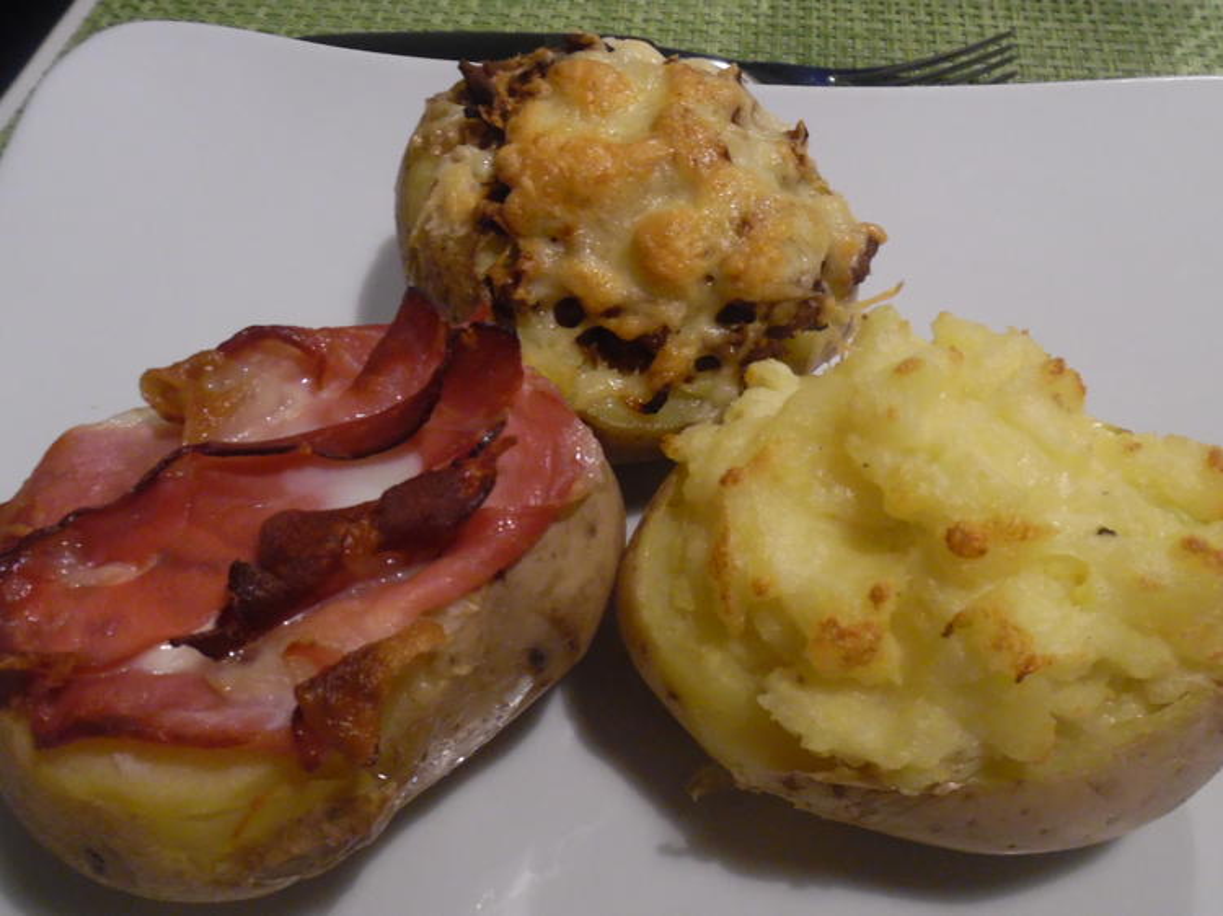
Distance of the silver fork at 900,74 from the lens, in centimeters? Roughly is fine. Close to 45 centimeters.
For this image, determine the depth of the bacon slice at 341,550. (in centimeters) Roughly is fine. Looks like 27 centimeters.
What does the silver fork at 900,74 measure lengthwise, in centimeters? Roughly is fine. I make the silver fork at 900,74 about 17 centimeters.
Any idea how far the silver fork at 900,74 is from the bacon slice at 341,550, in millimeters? It comes to 241 millimeters.
